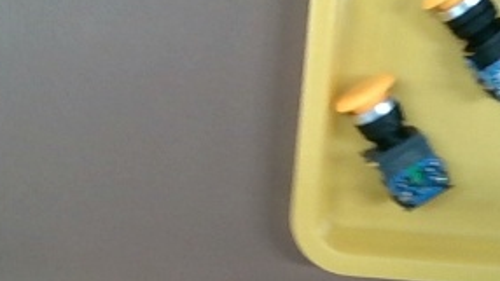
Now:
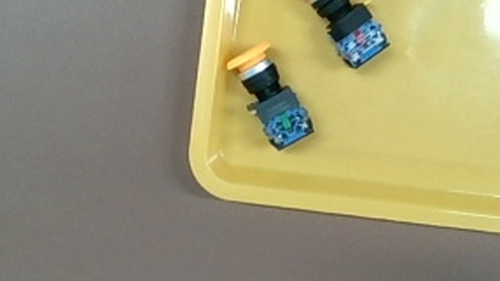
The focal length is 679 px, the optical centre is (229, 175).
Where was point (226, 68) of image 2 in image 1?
[334, 109]
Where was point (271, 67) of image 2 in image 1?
[396, 107]
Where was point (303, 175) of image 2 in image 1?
[433, 235]
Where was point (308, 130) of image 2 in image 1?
[445, 184]
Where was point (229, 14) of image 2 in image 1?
[337, 39]
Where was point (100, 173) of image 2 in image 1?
[179, 241]
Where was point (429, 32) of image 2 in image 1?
out of view
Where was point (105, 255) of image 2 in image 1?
out of view
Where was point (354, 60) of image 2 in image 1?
out of view
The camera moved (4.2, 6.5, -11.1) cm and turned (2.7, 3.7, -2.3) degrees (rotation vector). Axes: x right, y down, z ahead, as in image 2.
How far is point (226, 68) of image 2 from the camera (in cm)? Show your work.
In image 1: (334, 109)
Lens distortion: small
Without the rotation = (334, 109) rotated by (-2.7, -3.7, 2.3) degrees = (291, 145)
Parallax in y = 145 - 68 = 77 px
Pixels from centre = 145 - 175 = -30 px
Depth = (focal length × move down - pixels from centre × move ahead) / parallax = (679 × 6.5 - (-30) × (-11.1)) / 77 = (4413.5 - 333) / 77 = 4080.5 / 77 = 53.0 cm
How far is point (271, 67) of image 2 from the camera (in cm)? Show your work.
In image 1: (396, 107)
Lens distortion: small
Without the rotation = (396, 107) rotated by (-2.7, -3.7, 2.3) degrees = (352, 146)
Parallax in x = 352 - 271 = 81 px
Pixels from centre = 352 - 229 = 123 px
Depth = (focal length × move right - pixels from centre × move ahead) / parallax = (679 × 4.2 - 123 × (-11.1)) / 81 = (2851.8 - (-1365.3)) / 81 = 4217.1 / 81 = 52.1 cm
